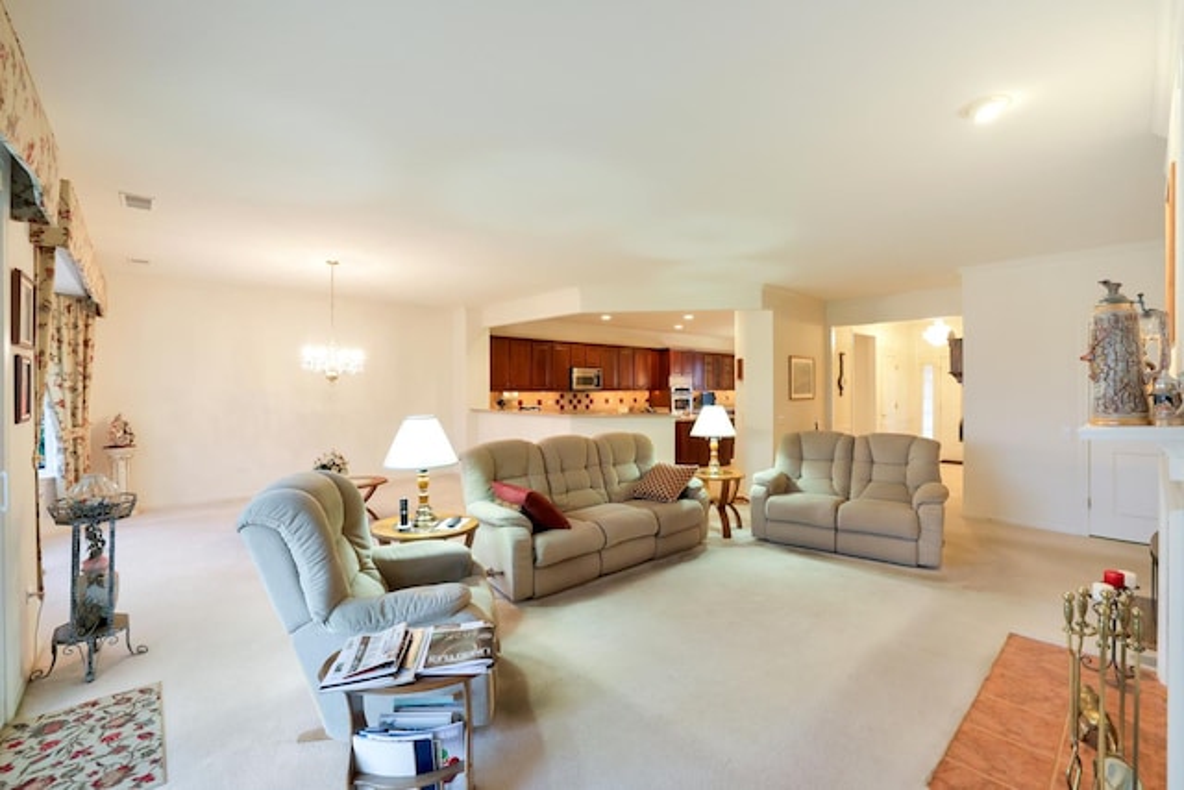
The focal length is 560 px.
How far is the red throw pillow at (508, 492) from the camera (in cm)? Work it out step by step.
Edges: (490, 487), (528, 497)
Physical span ≈ 26.2 cm
Apparent span = √((528 − 490)² + (497 − 487)²) = 39 px
Depth = focal length × physical span ÷ apparent span = 560 × 26.2 ÷ 39 = 376.2 cm
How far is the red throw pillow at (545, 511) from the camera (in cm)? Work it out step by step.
Edges: (528, 491), (559, 530)
Physical span ≈ 32.8 cm
Apparent span = √((559 − 528)² + (530 − 491)²) = 50 px
Depth = focal length × physical span ÷ apparent span = 560 × 32.8 ÷ 50 = 367.4 cm
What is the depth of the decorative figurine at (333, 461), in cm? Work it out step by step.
Edges: (314, 461), (348, 466)
Physical span ≈ 31.6 cm
Apparent span = √((348 − 314)² + (466 − 461)²) = 34 px
Depth = focal length × physical span ÷ apparent span = 560 × 31.6 ÷ 34 = 520.5 cm
